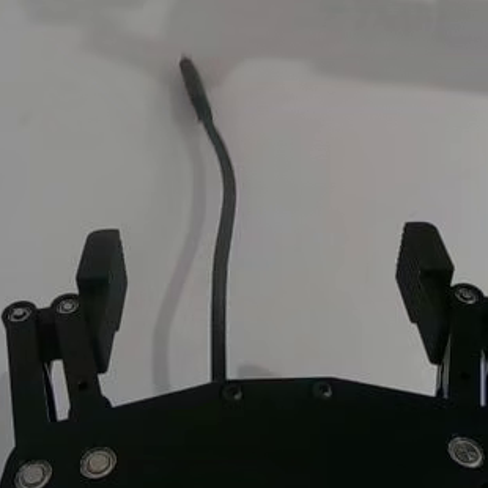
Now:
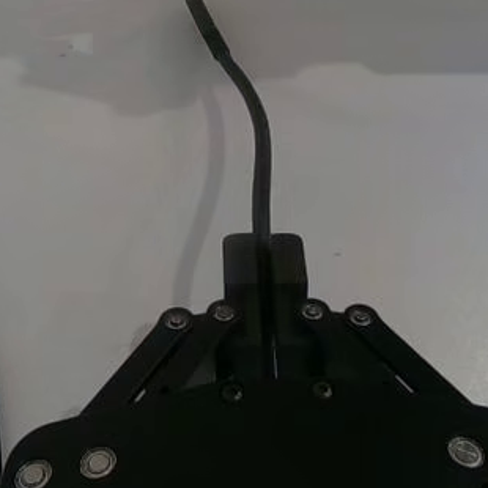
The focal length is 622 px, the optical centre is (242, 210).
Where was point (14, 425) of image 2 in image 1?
out of view
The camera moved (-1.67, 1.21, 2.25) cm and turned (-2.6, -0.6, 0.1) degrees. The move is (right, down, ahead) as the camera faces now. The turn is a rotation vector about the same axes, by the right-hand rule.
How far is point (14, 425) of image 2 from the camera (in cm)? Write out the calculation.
Match in image 1: out of view, so can't triangulate
Depth ≈ 17.8 cm
